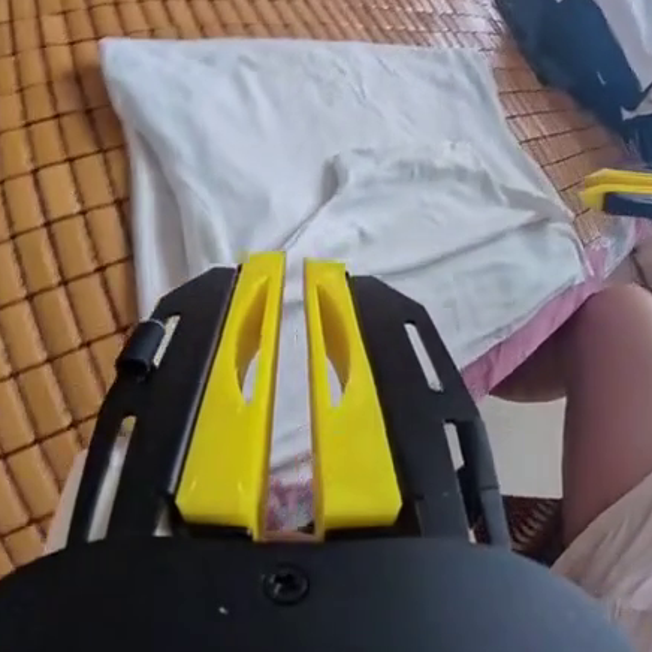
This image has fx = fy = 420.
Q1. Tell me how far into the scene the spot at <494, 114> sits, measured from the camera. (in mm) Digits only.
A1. 479

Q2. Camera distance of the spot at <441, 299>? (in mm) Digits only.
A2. 369

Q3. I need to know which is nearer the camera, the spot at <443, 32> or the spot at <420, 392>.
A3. spot at <420, 392>

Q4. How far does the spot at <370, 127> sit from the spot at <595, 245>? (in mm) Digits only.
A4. 395

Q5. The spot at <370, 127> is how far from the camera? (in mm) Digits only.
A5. 376

